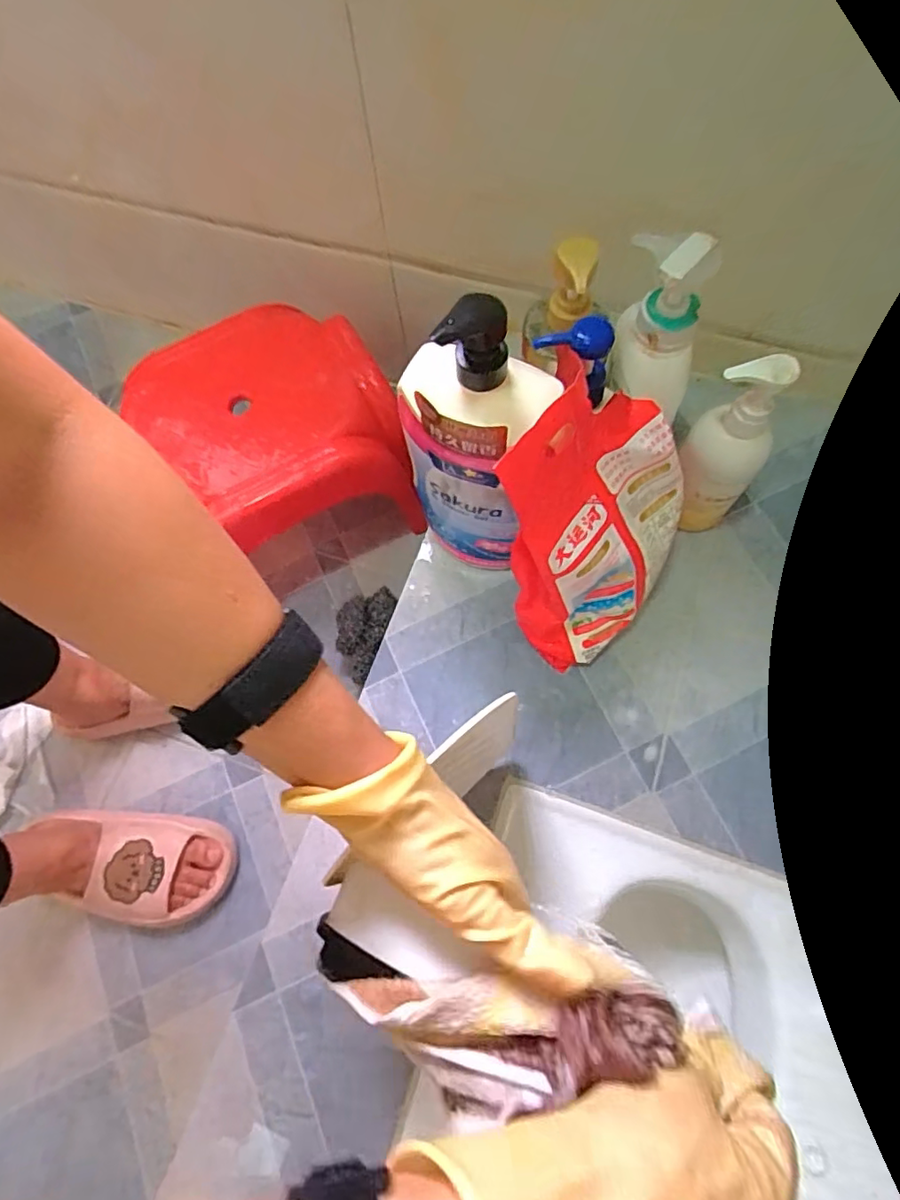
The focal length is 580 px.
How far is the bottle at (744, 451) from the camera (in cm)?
52.2
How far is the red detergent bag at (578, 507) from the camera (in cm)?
49.0
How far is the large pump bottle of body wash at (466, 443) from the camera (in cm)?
48.8
